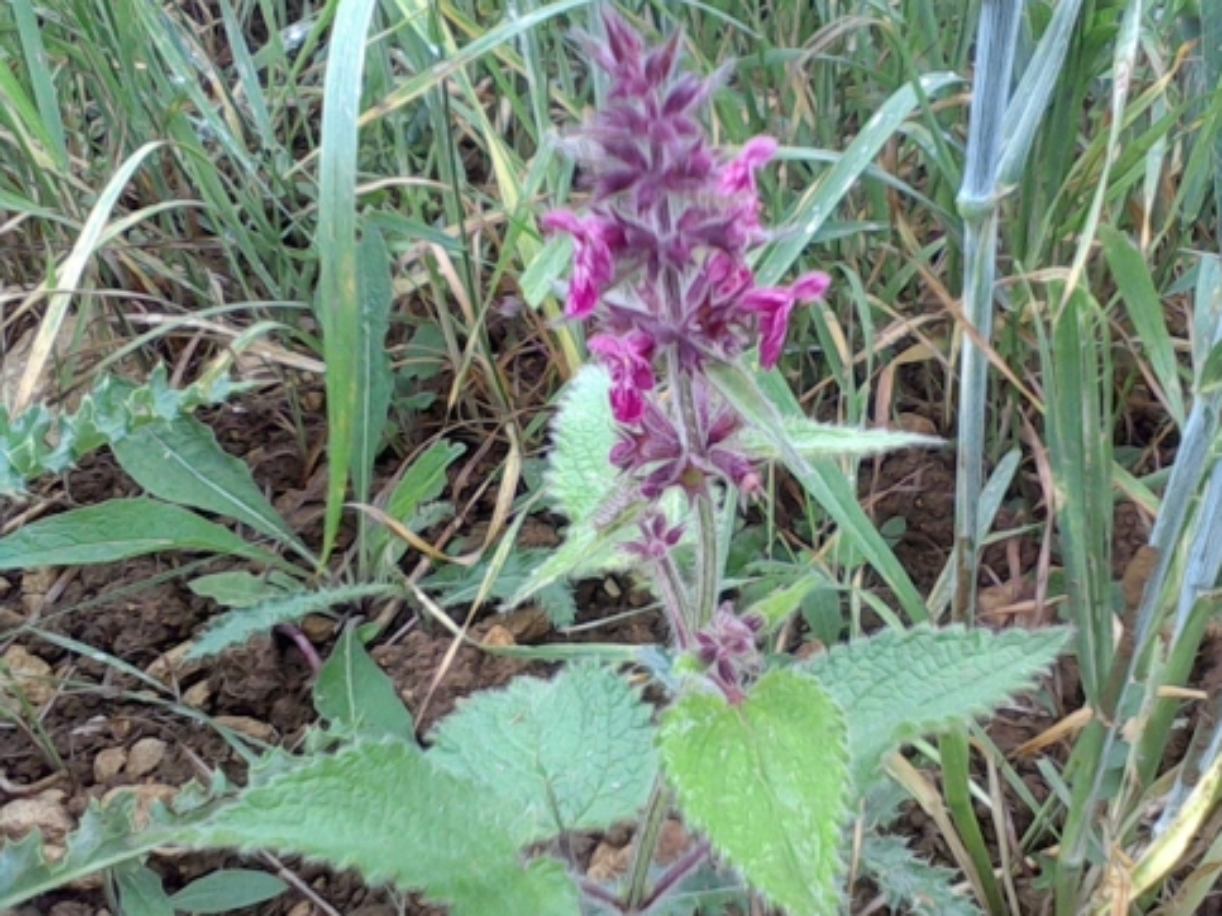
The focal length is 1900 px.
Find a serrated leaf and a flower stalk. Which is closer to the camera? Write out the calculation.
Serrated leaf: at (401, 836), depth ≈ 42.2 cm
Flower stalk: at (671, 352), depth ≈ 38.1 cm
Comparison: 38.1 < 42.2
Closer: flower stalk
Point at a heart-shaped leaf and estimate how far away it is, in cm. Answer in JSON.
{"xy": [770, 793], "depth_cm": 38.5}
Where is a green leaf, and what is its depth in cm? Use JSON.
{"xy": [352, 266], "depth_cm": 43.6}
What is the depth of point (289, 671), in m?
0.585
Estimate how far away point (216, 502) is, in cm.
59.3
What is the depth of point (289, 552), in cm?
62.1
